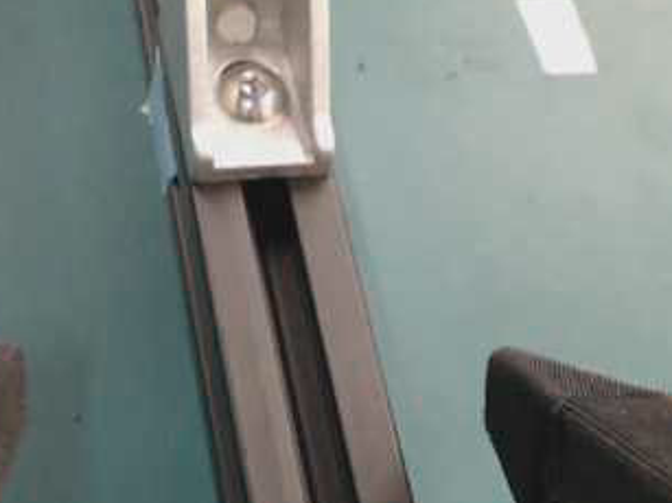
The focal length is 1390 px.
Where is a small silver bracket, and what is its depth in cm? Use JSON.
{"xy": [244, 9], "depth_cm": 18.2}
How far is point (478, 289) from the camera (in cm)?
21.9
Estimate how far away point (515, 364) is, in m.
0.152
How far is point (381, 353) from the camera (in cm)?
21.0
